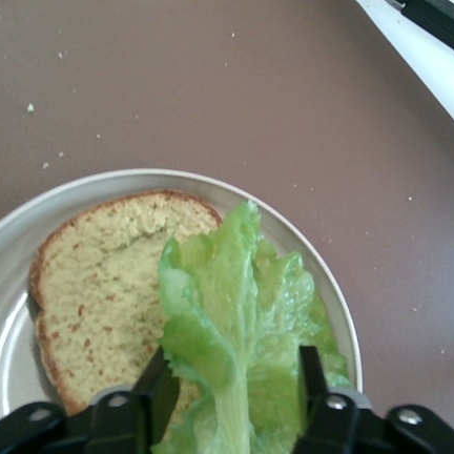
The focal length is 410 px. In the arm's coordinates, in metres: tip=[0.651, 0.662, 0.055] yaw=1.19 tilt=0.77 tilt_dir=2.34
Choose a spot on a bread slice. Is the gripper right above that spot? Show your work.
Bread slice: at (101, 298)
Spot straight below the gripper: (240, 368)
Gap right in the image ≈ -0.059 m
Gap up in the image ≈ 0.035 m
Image right, in the arm's axes = (cos(yaw), sin(yaw)) = (cos(1.19), sin(1.19)) = (0.372, 0.928)
Image up, in the arm's axes = (-sin(yaw), cos(yaw)) = (-0.928, 0.372)
Move = gap right * image right + gap up * image up = -0.059 * (0.372, 0.928) + 0.035 * (-0.928, 0.372) = (-0.054, -0.042) m
Target = tip + move = (0.651, 0.662) + (-0.054, -0.042) = (0.597, 0.620) m
Distance to move = sqrt((-0.054)^2 + (-0.042)^2) = 0.068 m
Lined up (within 0.02 m)? 0.068 >= 0.02, so no
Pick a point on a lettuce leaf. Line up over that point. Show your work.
Lettuce leaf: at (243, 354)
Spot straight below the gripper: (240, 368)
Gap right in the image ≈ -0.006 m
Gap up in the image ≈ 0.000 m
Image right, in the arm's axes = (cos(yaw), sin(yaw)) = (cos(1.19), sin(1.19)) = (0.372, 0.928)
Image up, in the arm's axes = (-sin(yaw), cos(yaw)) = (-0.928, 0.372)
Move = gap right * image right + gap up * image up = -0.006 * (0.372, 0.928) + 0.000 * (-0.928, 0.372) = (-0.002, -0.006) m
Target = tip + move = (0.651, 0.662) + (-0.002, -0.006) = (0.649, 0.656) m
Distance to move = sqrt((-0.002)^2 + (-0.006)^2) = 0.006 m
Lined up before moving (within 0.02 m)? 0.006 < 0.02, so yes
